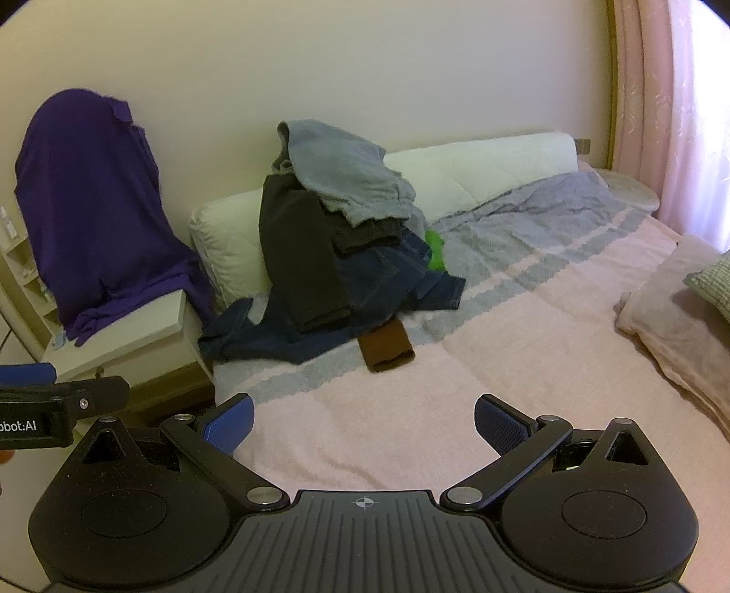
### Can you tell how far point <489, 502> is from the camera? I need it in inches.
2.2 in.

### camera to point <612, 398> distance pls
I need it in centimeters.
51.5 cm.

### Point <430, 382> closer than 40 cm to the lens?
No.

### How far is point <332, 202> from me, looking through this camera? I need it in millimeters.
716 mm.

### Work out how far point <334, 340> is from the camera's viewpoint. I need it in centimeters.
72.2 cm.

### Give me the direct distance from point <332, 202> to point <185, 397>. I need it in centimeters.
107.0 cm.

